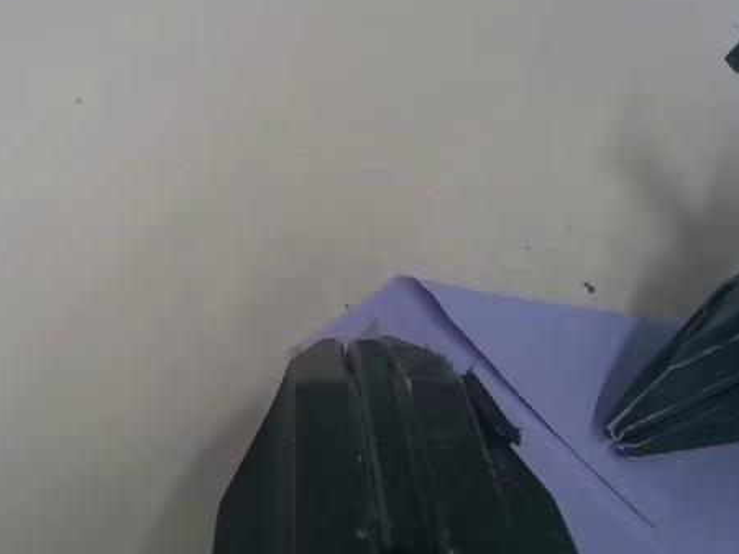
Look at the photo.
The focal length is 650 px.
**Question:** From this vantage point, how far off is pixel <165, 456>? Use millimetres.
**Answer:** 98 mm or so.

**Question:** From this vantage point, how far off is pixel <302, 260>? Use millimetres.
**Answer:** 127 mm or so.

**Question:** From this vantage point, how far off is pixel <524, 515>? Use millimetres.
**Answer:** 62 mm or so.

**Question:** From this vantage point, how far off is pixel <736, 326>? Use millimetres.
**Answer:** 115 mm or so.

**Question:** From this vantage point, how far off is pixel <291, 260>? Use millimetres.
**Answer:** 126 mm or so.

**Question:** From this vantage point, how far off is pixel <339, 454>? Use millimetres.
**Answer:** 63 mm or so.

